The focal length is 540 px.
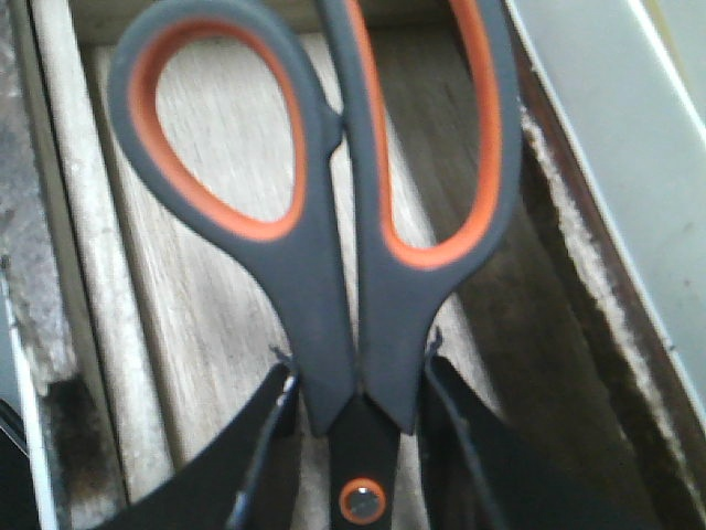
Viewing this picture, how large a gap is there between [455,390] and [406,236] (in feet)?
0.369

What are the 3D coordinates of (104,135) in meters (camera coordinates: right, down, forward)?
(-0.081, -0.038, 0.173)

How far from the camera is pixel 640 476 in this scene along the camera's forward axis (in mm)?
116

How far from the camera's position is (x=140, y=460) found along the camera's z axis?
11.9 cm

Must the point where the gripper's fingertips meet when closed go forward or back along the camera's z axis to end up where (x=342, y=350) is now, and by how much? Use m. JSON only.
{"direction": "back", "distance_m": 0.020}

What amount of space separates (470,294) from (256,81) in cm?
11.6

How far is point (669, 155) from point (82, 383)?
119 mm

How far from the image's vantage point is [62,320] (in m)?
0.100

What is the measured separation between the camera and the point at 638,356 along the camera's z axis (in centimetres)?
11.3

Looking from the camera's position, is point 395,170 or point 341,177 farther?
point 395,170

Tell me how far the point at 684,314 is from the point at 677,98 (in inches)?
1.64

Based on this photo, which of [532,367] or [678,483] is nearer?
[678,483]

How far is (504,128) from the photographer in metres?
0.086

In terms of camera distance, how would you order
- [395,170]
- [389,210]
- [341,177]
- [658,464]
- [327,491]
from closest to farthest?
1. [389,210]
2. [658,464]
3. [327,491]
4. [341,177]
5. [395,170]

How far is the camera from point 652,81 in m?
0.106

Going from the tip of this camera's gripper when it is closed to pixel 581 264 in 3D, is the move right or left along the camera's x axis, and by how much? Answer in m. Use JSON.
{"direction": "right", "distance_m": 0.049}

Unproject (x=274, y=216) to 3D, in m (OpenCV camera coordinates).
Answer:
(-0.029, -0.013, 0.191)

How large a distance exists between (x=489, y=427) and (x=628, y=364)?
0.045 m

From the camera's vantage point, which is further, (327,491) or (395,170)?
(395,170)

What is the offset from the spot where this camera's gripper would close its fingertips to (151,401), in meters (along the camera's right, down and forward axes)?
(-0.048, 0.002, 0.008)

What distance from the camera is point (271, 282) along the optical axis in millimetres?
93

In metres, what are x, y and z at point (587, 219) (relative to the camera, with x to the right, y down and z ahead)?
(0.051, -0.008, 0.121)

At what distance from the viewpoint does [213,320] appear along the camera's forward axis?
172 mm

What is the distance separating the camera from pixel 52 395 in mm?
99

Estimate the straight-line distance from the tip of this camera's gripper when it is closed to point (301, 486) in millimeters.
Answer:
50

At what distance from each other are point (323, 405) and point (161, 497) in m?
0.037

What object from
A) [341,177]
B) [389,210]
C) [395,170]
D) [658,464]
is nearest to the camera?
[389,210]
